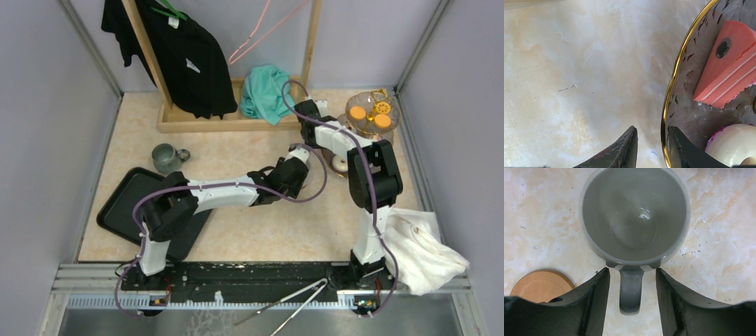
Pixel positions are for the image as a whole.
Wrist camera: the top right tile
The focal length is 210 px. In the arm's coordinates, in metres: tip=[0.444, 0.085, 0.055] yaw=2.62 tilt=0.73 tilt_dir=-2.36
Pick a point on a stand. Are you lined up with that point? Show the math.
Stand: pixel (673, 81)
Going straight down, the gripper lands at: (646, 118)
Gap right in the image ≈ 0.023 m
Gap up in the image ≈ 0.033 m
Image right, in the arm's axes = (cos(yaw), sin(yaw)) = (cos(2.62), sin(2.62)) = (-0.867, 0.498)
Image up, in the arm's axes = (-sin(yaw), cos(yaw)) = (-0.498, -0.867)
Move = gap right · image right + gap up · image up = 0.023 · (-0.867, 0.498) + 0.033 · (-0.498, -0.867) = (-0.036, -0.017) m
Goal = tip + move = (0.444, 0.085) + (-0.036, -0.017) = (0.408, 0.068) m
Distance to move = √((-0.036)² + (-0.017)²) = 0.040 m
Lined up (within 0.02 m)? 0.040 ≥ 0.02, so no
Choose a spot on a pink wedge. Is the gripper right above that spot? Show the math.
Pink wedge: pixel (736, 64)
Going straight down, the gripper lands at: (646, 118)
Gap right in the image ≈ 0.063 m
Gap up in the image ≈ 0.048 m
Image right, in the arm's axes = (cos(yaw), sin(yaw)) = (cos(2.62), sin(2.62)) = (-0.867, 0.498)
Image up, in the arm's axes = (-sin(yaw), cos(yaw)) = (-0.498, -0.867)
Move = gap right · image right + gap up · image up = 0.063 · (-0.867, 0.498) + 0.048 · (-0.498, -0.867) = (-0.079, -0.010) m
Goal = tip + move = (0.444, 0.085) + (-0.079, -0.010) = (0.365, 0.075) m
Distance to move = √((-0.079)² + (-0.010)²) = 0.080 m
Lined up (within 0.02 m)? 0.080 ≥ 0.02, so no
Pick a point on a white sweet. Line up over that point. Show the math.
White sweet: pixel (743, 145)
Going straight down, the gripper lands at: (646, 118)
Gap right in the image ≈ 0.080 m
Gap up in the image ≈ -0.020 m
Image right, in the arm's axes = (cos(yaw), sin(yaw)) = (cos(2.62), sin(2.62)) = (-0.867, 0.498)
Image up, in the arm's axes = (-sin(yaw), cos(yaw)) = (-0.498, -0.867)
Move = gap right · image right + gap up · image up = 0.080 · (-0.867, 0.498) + (-0.020) · (-0.498, -0.867) = (-0.059, 0.057) m
Goal = tip + move = (0.444, 0.085) + (-0.059, 0.057) = (0.385, 0.142) m
Distance to move = √((-0.059)² + 0.057²) = 0.082 m
Lined up already (within 0.02 m)? 0.082 ≥ 0.02, so no
